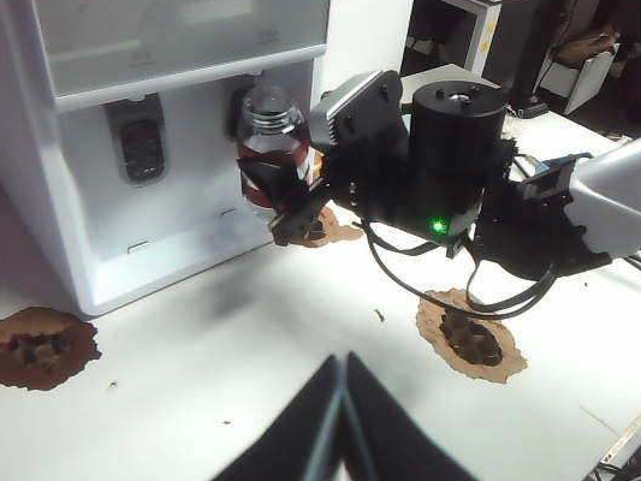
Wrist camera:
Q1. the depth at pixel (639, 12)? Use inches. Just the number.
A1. 105.0

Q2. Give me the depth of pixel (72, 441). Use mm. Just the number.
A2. 422

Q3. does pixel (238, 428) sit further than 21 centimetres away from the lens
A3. Yes

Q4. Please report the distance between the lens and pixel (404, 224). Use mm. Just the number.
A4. 381

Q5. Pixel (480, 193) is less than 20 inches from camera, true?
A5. Yes

